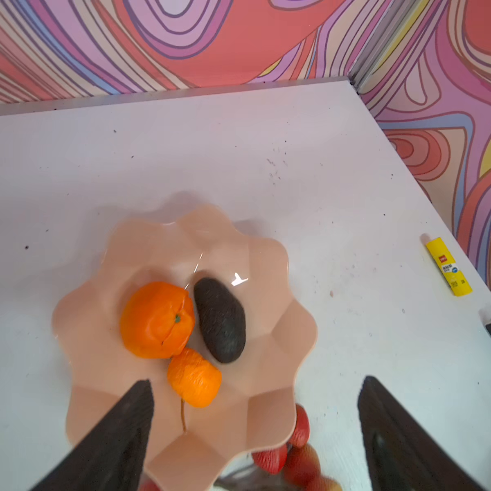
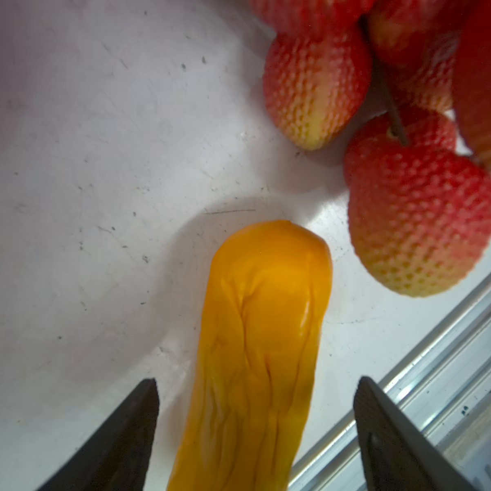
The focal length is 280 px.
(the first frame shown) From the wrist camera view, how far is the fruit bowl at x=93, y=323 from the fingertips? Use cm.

23.2 centimetres from the fingertips.

